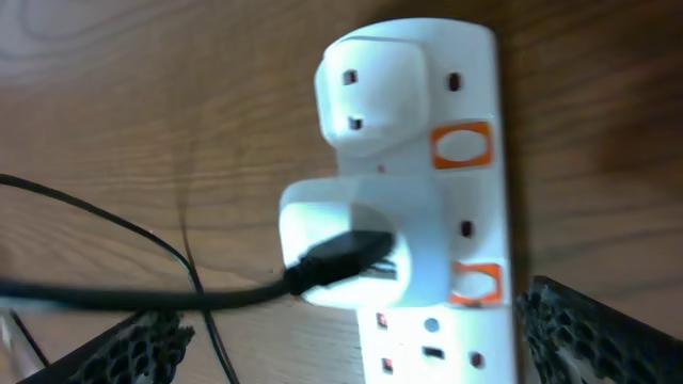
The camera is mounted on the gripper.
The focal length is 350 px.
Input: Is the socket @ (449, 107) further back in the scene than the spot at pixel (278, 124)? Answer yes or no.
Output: No
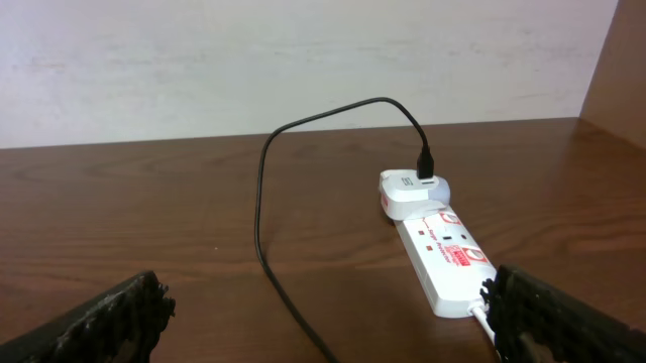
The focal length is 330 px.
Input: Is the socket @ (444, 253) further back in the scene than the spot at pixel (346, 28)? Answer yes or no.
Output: No
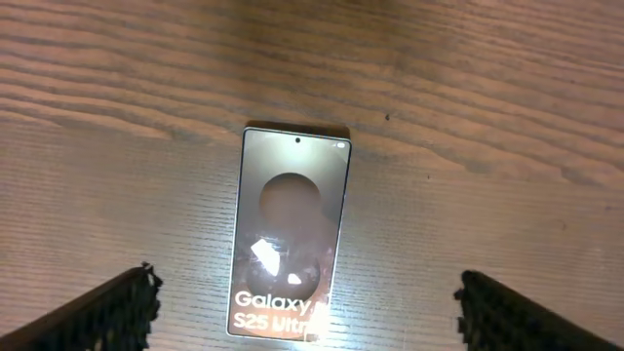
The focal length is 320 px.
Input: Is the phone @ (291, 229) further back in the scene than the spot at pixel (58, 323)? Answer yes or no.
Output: Yes
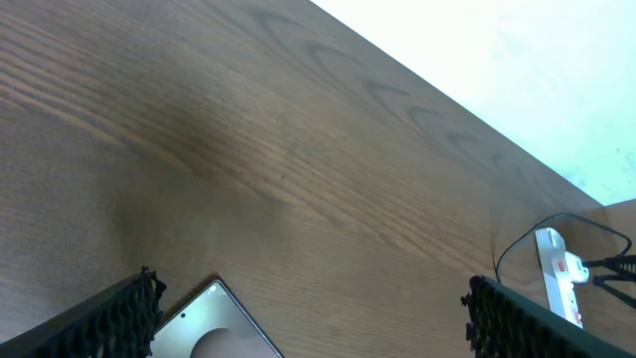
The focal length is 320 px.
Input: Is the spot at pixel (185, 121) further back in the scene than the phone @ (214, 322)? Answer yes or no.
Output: Yes
